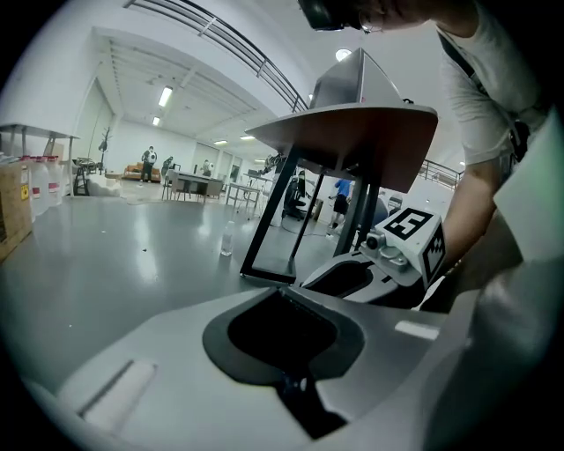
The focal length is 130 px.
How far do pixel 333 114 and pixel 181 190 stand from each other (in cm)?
266.4

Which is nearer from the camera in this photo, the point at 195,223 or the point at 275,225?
the point at 195,223

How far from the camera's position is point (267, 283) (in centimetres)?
73.2

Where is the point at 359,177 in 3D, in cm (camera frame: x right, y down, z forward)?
(29.0, -15.8, 42.4)

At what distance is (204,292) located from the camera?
53.0 cm

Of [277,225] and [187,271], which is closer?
[187,271]

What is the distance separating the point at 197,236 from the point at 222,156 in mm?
6026

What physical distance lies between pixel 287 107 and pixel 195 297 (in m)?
4.300

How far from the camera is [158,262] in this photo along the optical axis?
581 millimetres

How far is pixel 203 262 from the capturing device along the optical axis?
28.98 inches

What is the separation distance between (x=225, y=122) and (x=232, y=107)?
112.1 centimetres

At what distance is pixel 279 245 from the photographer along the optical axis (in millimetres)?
1375

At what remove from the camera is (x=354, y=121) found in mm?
283

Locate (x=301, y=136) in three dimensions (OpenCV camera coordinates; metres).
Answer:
(0.090, -0.337, 0.477)

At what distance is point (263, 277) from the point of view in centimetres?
75.0

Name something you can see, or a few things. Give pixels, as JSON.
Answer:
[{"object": "grey floor", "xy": [107, 255]}]

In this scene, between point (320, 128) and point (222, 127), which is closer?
point (320, 128)

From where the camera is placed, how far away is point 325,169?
2.347ft
